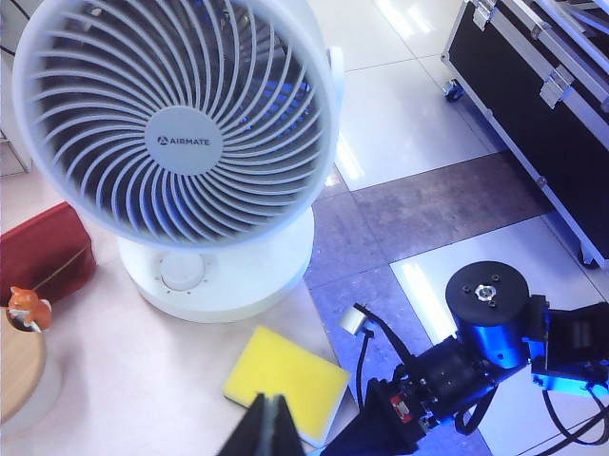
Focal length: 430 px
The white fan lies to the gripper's left.
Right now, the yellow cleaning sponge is 12.4 inches from the gripper tips.
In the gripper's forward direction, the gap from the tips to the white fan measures 7.5 inches.
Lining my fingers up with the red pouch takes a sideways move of 9.8 inches to the left.
